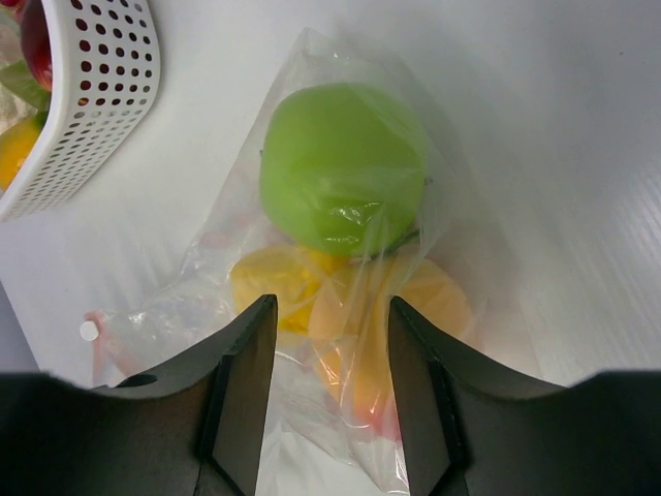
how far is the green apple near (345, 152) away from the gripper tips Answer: ~59 millimetres.
